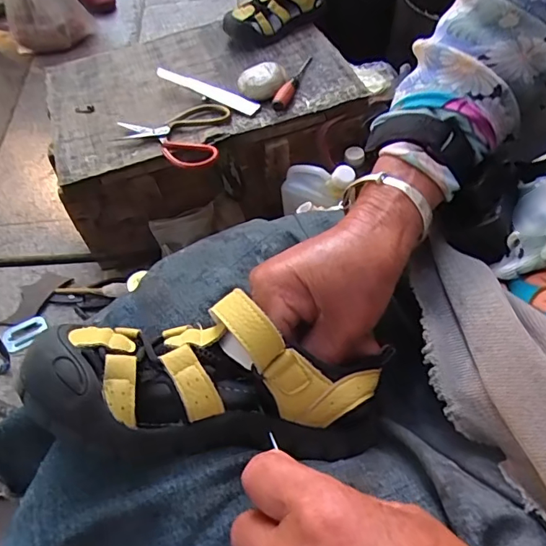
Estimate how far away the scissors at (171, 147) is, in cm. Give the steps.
Edges: (121, 139), (230, 116)
Physical size across the line of sight ≈ 16.8 cm
Size in the image = √((230 − 121)² + (139 − 116)²) = 111 px
Focal length ≈ 480 px
Distance from the camera = focal length × physical size / size in the image = 480 × 16.8 / 111 = 72.6 cm
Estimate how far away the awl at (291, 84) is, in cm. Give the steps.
Edges: (311, 56), (279, 111)
Physical size across the line of sight ≈ 10.0 cm
Size in the image = √((311 − 279)² + (111 − 56)²) = 64 px
Distance from the camera = focal length × physical size / size in the image = 480 × 10.0 / 64 = 75.0 cm
